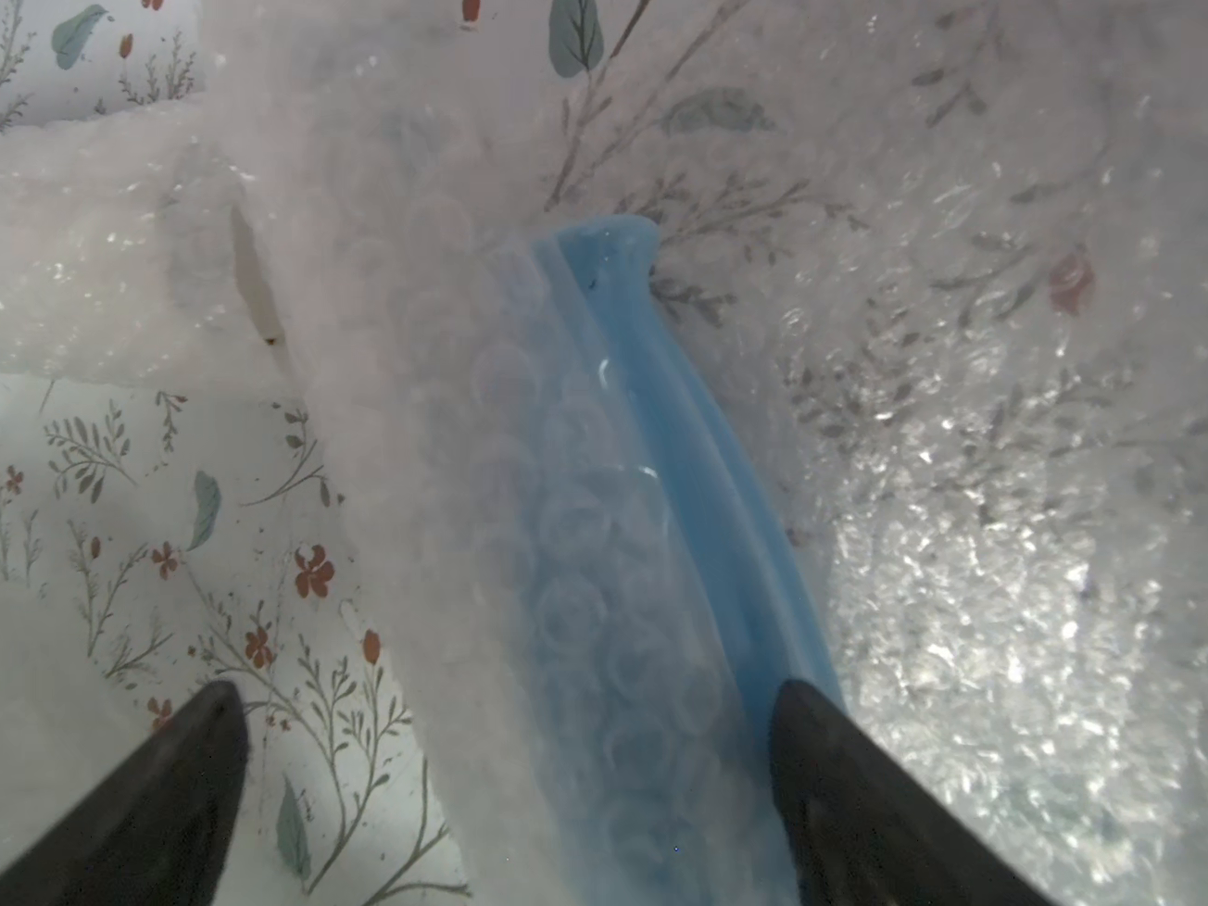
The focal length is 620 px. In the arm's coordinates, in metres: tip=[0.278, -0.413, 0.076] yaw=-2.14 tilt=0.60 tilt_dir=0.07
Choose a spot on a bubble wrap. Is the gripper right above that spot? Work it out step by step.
Bubble wrap: at (31, 248)
Spot straight below the gripper: (615, 575)
Offset right in the picture ≈ -0.140 m
Offset up in the picture ≈ 0.079 m
Picture right, in the arm's axes = (cos(yaw), sin(yaw)) = (cos(-2.14), sin(-2.14)) = (-0.539, -0.842)
Picture up, in the arm's axes = (-sin(yaw), cos(yaw)) = (0.842, -0.539)
Move = offset right · picture right + offset up · picture up = -0.140 · (-0.539, -0.842) + 0.079 · (0.842, -0.539) = (0.142, 0.075) m
Target = tip + move = (0.278, -0.413) + (0.142, 0.075) = (0.420, -0.338) m
Distance to move = √(0.142² + 0.075²) = 0.161 m
Lined up (within 0.02 m)? 0.161 ≥ 0.02, so no
